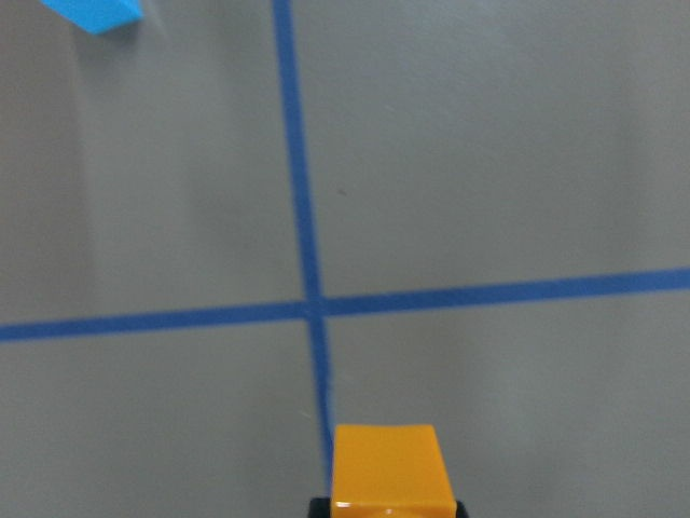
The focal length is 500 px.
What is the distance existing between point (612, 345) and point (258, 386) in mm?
193

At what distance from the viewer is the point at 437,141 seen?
0.267m

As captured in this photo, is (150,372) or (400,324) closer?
(400,324)

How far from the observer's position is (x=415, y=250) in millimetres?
270

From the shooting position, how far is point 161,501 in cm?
29.8

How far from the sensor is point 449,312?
0.882 feet

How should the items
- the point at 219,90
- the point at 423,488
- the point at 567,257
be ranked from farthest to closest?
1. the point at 219,90
2. the point at 567,257
3. the point at 423,488

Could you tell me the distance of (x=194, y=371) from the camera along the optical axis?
291 mm

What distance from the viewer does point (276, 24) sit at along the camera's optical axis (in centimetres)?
27.5

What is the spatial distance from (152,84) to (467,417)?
257 mm

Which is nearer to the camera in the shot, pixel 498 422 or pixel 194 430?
pixel 498 422

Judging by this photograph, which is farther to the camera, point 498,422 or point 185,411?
point 185,411

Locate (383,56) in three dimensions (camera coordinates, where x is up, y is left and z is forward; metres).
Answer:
(0.108, -0.020, 0.269)

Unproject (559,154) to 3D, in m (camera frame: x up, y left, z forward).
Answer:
(0.053, -0.111, 0.259)

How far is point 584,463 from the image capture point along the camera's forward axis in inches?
10.38

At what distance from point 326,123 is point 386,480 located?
19.9cm

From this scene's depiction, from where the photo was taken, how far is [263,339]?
0.932ft

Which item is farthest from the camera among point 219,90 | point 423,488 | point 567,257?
point 219,90

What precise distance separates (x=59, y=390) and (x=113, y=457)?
2.06 inches

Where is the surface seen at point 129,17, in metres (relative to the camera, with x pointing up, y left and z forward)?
(0.137, 0.124, 0.285)

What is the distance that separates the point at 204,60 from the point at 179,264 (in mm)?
117

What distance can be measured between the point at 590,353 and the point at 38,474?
334mm

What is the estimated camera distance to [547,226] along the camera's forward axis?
26.1cm
